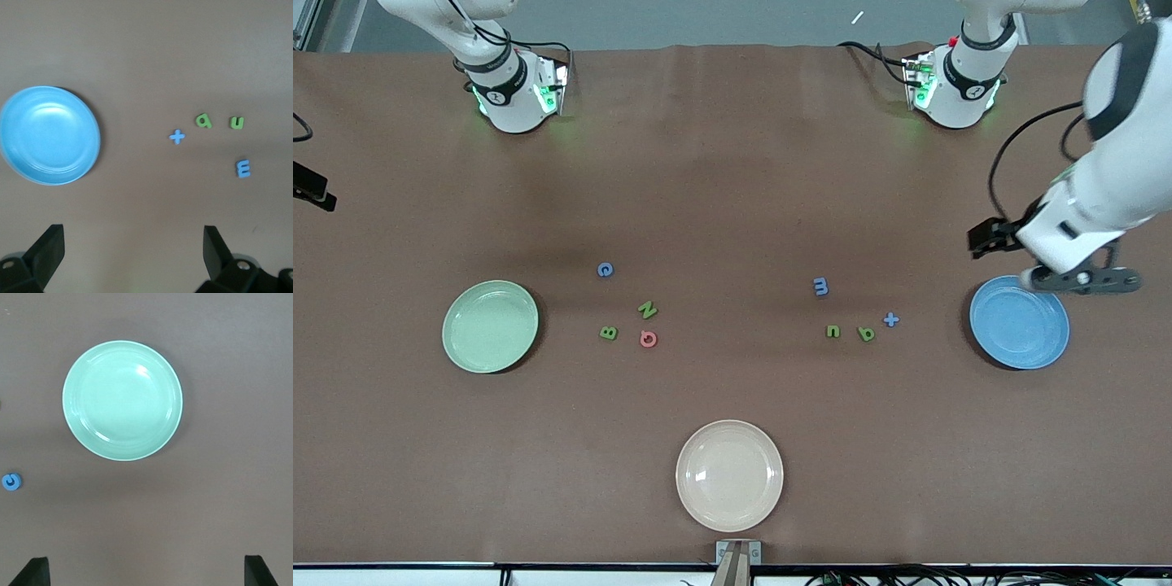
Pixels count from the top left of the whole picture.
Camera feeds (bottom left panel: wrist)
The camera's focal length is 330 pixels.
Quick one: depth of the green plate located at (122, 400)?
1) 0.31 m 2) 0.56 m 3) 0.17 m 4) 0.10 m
2
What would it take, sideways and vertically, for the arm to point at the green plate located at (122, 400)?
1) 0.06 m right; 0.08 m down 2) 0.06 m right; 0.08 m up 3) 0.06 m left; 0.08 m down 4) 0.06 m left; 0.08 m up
4
